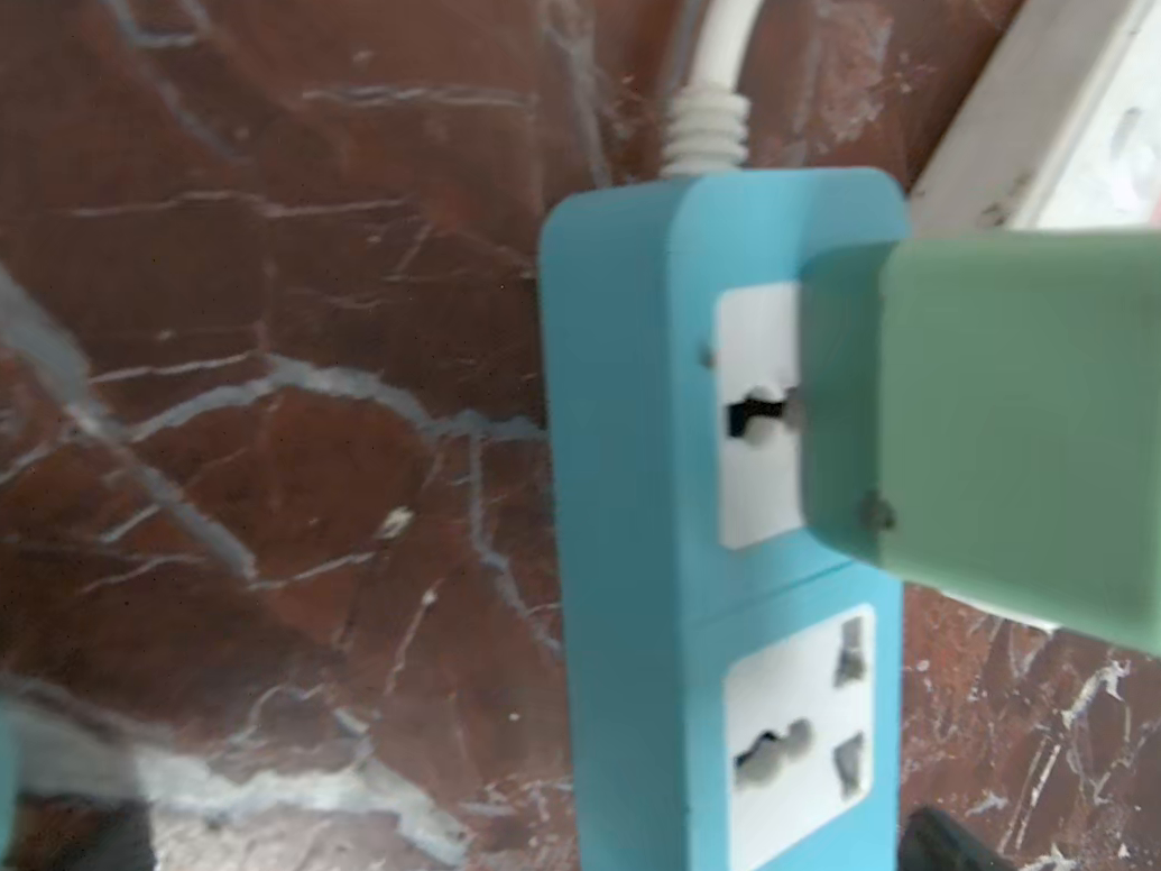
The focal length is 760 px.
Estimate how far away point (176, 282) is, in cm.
9.4
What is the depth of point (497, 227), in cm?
11.5
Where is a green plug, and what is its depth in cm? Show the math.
Position in the image: (1048, 382)
Opposite edges: (1054, 233), (1059, 622)
Apparent size = sqrt((1059 - 1054)**2 + (622 - 233)**2) = 389 px
Actual size ~ 3.9 cm
Depth = focal length * actual size / apparent size = 760 * 3.9 / 389 = 7.6 cm
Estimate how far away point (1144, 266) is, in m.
0.072
